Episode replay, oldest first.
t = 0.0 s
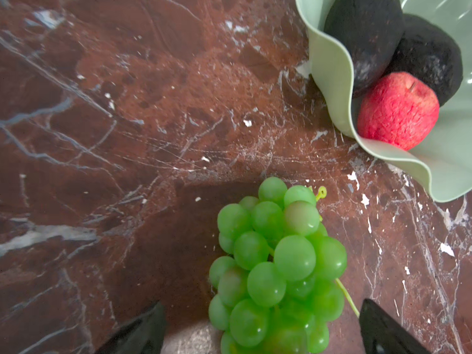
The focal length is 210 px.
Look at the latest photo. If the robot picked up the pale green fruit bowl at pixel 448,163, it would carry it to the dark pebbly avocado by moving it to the left in the frame.
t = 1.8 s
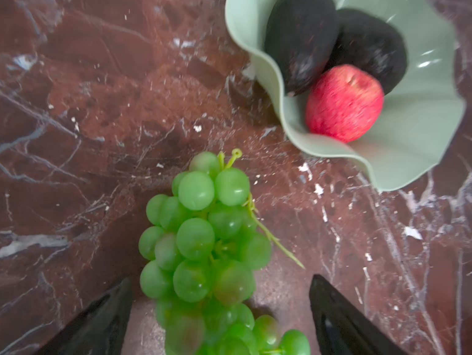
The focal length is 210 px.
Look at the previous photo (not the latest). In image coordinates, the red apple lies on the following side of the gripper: right.
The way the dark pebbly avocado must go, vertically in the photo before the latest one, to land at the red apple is down.
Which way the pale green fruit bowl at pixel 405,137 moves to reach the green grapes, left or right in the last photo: left.
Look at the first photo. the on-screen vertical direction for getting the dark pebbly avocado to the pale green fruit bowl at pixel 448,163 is down
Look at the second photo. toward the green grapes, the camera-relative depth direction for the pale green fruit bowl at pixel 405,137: closer
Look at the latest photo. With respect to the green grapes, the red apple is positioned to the right in the frame.
